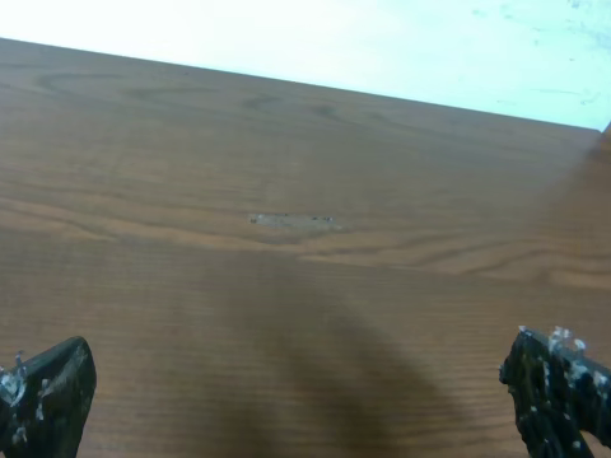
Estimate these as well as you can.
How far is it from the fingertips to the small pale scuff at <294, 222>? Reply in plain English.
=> The fingertips are 276 mm from the small pale scuff at <294, 222>.
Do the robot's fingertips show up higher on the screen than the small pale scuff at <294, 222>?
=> No.
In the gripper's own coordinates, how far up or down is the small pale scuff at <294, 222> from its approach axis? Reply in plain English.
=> For the arm to point straight at the small pale scuff at <294, 222>, its up/down shift in the tool frame is 77 mm down.
